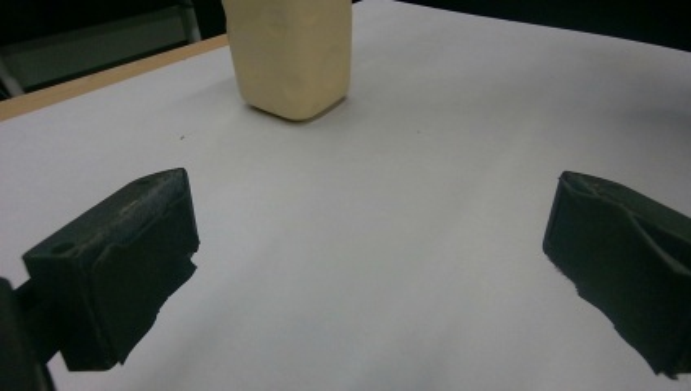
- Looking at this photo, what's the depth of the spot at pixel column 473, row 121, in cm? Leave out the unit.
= 31.4
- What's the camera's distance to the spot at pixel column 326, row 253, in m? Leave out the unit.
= 0.199
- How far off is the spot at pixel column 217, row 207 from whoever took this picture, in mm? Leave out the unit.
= 225
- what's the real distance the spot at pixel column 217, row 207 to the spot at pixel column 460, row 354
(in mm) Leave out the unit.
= 162
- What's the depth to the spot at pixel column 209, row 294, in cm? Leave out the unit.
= 17.7
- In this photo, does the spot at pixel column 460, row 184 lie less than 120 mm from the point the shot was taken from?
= no
